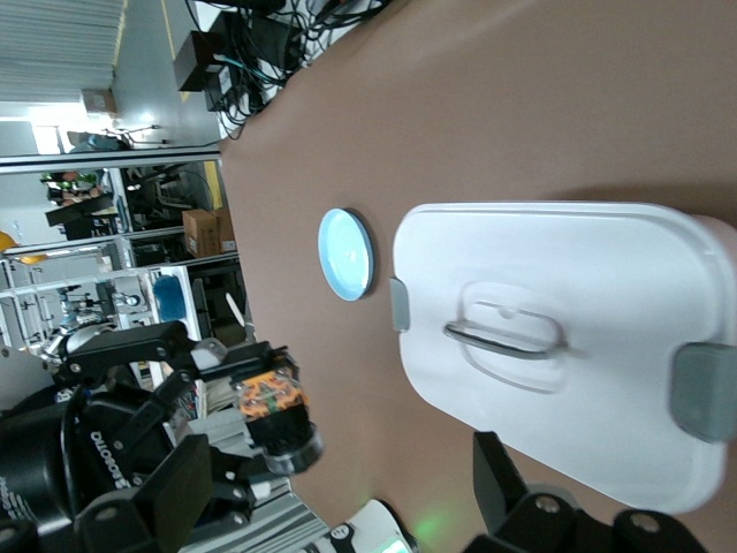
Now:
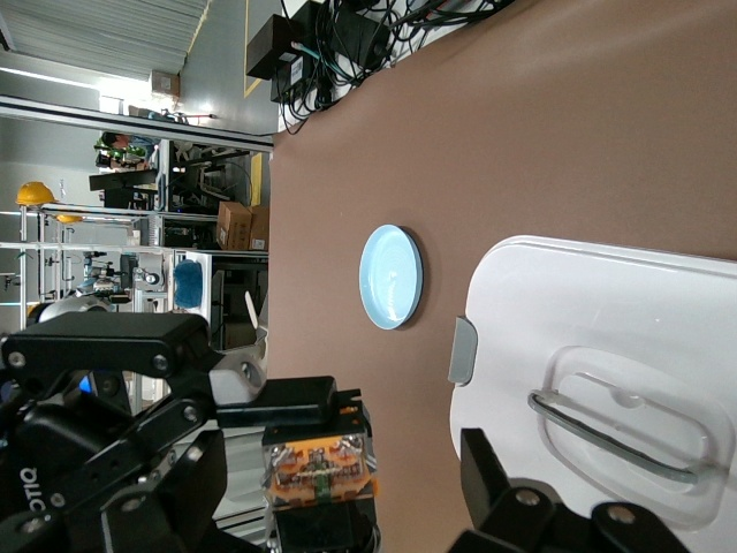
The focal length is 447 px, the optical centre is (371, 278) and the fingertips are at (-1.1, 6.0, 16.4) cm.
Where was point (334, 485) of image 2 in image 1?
[277, 400]
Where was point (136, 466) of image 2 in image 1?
[160, 415]
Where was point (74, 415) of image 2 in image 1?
[115, 396]
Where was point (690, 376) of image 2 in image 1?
[540, 287]
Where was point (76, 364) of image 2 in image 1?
[111, 363]
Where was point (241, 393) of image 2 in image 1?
[213, 360]
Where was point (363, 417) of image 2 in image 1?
[286, 360]
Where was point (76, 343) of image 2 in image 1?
[108, 351]
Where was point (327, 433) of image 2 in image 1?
[266, 371]
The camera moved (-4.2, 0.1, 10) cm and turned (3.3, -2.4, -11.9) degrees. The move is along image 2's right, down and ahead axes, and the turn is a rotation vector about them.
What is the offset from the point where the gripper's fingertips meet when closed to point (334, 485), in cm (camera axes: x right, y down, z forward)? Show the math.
Match in image 1: (277, 400)
Lens distortion: small
Corrected for the turn = (277, 400) rotated by (-3.3, 2.4, 11.9) degrees = (269, 406)
Parallax in y = 406 - 485 = -79 px
Pixels from centre = 406 - 278 = 128 px
Depth = (focal length * move down - pixels from centre * move ahead) / parallax = (447 * 0.1 - 128 * 10) / (-79) = (44.7 - 1280) / (-79) = -1235.3 / (-79) = 15.6 cm
Right of the camera = (x - centre x) * depth / focal length = (334 - 371) * 15.6 / 447 = -1.3 cm
Down from the camera = (y - centre y) * depth / focal length = (485 - 278) * 15.6 / 447 = 7.2 cm
From the fingertips = (right, down, depth) - fingertips = (-1.3, 7.2, 15.6) - (-1.1, 6.0, 16.4) = (-0.2, 1.2, -0.8) cm
Would closing now pinch that exact spot? maybe
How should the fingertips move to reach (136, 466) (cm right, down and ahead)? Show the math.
Match in image 1: (160, 415)
Lens distortion: small
Corrected for the turn = (160, 415) rotated by (-3.3, 2.4, 11.9) degrees = (153, 396)
Parallax in y = 396 - 466 = -70 px
Pixels from centre = 396 - 278 = 118 px
Depth = (focal length * move down - pixels from centre * move ahead) / parallax = (447 * 0.1 - 118 * 10) / (-70) = (44.7 - 1180) / (-70) = -1135.3 / (-70) = 16.2 cm
Right of the camera = (x - centre x) * depth / focal length = (136 - 371) * 16.2 / 447 = -8.5 cm
Down from the camera = (y - centre y) * depth / focal length = (466 - 278) * 16.2 / 447 = 6.8 cm
From the fingertips = (right, down, depth) - fingertips = (-8.5, 6.8, 16.2) - (-1.1, 6.0, 16.4) = (-7.4, 0.8, -0.2) cm
Would closing now pinch that exact spot? no
